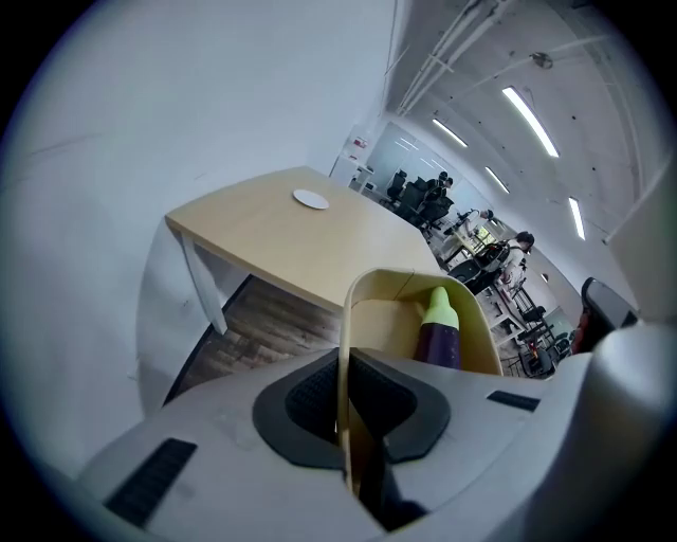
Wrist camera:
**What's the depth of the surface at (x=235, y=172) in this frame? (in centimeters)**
43.4

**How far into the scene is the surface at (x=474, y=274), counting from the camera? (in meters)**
1.559

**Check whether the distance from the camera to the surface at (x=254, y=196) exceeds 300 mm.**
Yes

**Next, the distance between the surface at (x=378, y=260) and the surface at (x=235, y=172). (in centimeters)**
57.8

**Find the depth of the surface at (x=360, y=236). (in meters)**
0.588

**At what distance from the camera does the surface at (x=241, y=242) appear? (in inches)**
12.6

